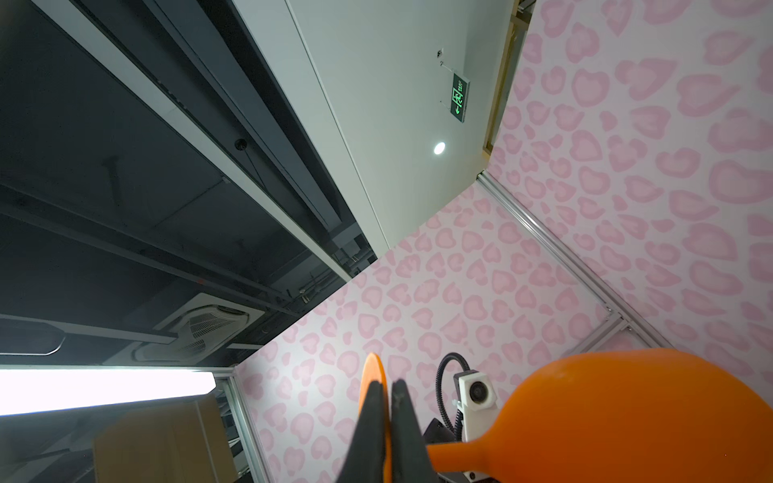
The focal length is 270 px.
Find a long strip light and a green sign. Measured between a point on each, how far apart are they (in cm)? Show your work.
Long strip light: at (125, 386), depth ≈ 53.6 cm
Green sign: at (460, 86), depth ≈ 192.6 cm
Offset in the image plane ≈ 168.9 cm
Depth offset = 192.6 − 53.6 = 139.0 cm
Straight-line distance = √(offset in the image plane² + depth offset²) = √(168.9² + 139.0²) = 218.7 cm
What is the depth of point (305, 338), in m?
0.88
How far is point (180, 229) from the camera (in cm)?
262.7
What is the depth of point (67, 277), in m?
2.02
